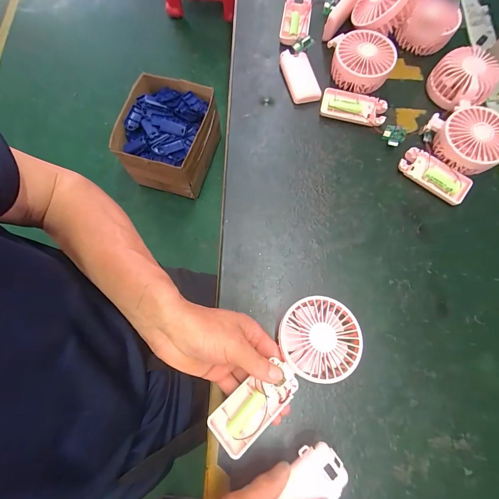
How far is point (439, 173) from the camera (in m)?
0.38
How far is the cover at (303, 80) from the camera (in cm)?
42.1
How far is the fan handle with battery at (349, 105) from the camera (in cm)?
41.5
